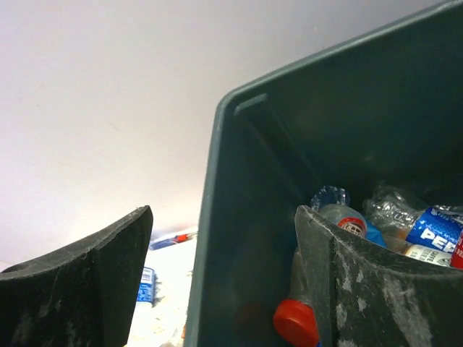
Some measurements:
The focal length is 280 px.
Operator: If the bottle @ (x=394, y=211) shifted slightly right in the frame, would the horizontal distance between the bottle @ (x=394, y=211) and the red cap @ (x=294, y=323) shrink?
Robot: no
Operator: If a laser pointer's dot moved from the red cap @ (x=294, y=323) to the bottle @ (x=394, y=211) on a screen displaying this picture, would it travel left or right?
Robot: right
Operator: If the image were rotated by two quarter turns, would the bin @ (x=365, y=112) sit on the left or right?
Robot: left
